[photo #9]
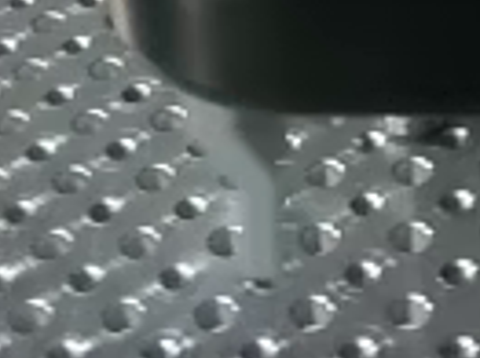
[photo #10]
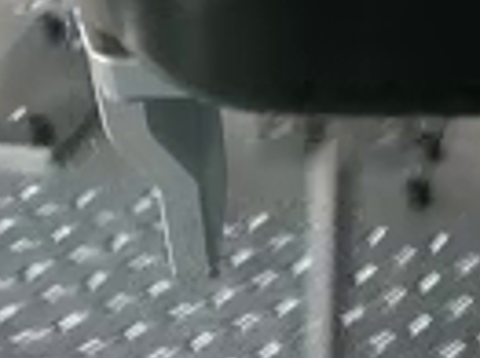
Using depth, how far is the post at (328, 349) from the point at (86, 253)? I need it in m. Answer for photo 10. 0.142
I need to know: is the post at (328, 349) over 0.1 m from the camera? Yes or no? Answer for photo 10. yes
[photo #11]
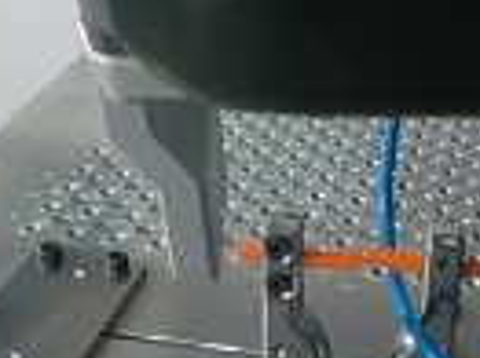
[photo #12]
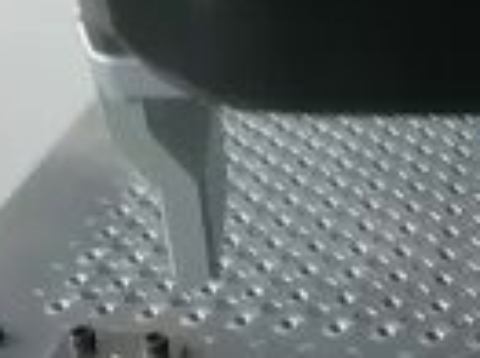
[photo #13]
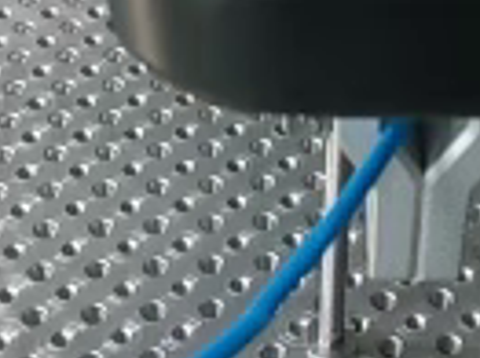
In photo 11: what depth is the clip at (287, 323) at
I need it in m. 0.186
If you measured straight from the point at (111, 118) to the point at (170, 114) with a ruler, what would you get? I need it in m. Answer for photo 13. 0.024
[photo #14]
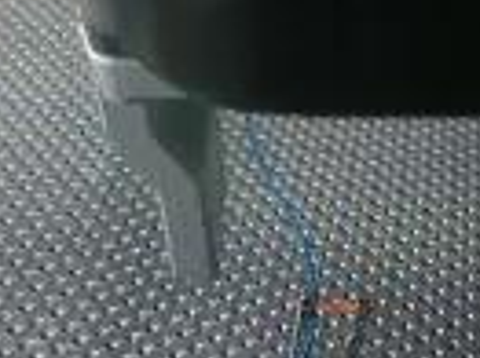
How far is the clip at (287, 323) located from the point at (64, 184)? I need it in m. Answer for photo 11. 0.378
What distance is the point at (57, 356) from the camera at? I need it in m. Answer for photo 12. 0.443
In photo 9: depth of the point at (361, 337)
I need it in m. 0.222
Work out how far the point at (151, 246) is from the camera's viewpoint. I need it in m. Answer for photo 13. 0.406
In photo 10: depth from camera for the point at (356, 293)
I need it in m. 0.332
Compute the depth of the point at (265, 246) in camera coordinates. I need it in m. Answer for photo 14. 0.774
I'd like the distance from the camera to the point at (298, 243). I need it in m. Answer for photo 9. 0.242
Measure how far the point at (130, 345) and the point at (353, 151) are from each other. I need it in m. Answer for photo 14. 0.275
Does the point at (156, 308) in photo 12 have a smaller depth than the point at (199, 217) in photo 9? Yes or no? no
